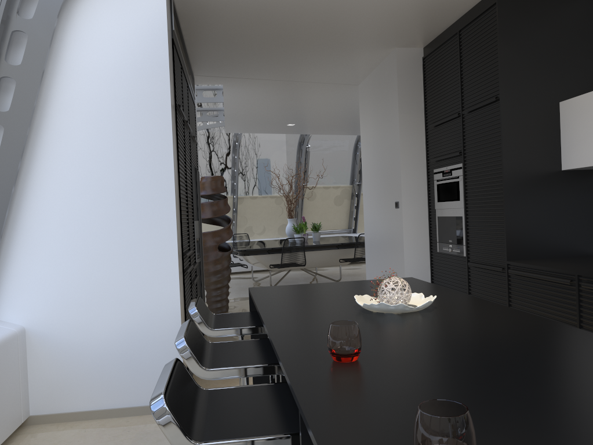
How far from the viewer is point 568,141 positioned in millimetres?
3809

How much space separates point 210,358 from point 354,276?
27.3ft

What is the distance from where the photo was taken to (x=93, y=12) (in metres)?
3.32

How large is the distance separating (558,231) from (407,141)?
179cm

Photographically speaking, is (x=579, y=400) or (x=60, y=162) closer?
(x=579, y=400)

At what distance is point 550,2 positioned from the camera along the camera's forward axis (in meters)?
3.87

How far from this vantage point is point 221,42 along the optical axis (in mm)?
4780

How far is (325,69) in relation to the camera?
5860 mm

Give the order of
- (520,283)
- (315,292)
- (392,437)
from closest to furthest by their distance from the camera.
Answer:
(392,437)
(315,292)
(520,283)

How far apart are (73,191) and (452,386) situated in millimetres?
2838

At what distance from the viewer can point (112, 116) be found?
334cm

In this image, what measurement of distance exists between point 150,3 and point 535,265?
3.11 metres

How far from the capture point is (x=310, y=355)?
1.52 meters

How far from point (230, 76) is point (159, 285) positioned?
3325 millimetres

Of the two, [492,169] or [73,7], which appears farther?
[492,169]

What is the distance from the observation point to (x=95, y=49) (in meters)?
3.32

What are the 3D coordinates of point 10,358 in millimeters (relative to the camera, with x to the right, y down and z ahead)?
(-1697, 804, 3045)

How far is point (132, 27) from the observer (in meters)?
3.35

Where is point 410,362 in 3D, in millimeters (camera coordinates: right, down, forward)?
(312, 383, 1403)

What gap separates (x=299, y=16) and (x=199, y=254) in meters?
2.51

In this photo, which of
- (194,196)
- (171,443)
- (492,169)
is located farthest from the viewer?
(194,196)

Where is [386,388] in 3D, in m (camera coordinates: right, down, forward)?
(0.21, 0.39, 1.21)
